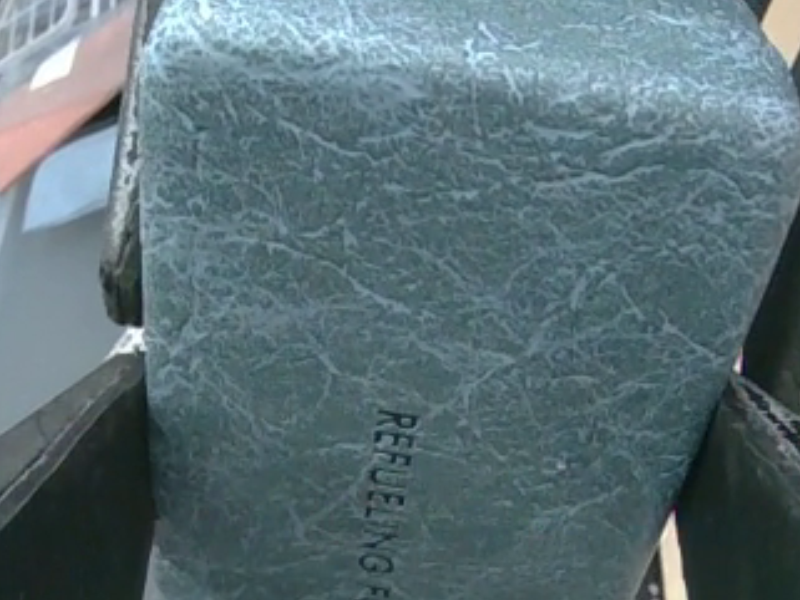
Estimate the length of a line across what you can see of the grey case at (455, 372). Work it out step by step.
True span ≈ 6.3 cm
Edge pixels: (148, 372), (728, 372)
Span in the image = 728 − 148 = 580 px
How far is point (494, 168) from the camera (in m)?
0.104
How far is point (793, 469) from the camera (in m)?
0.099
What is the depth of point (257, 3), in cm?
10.2
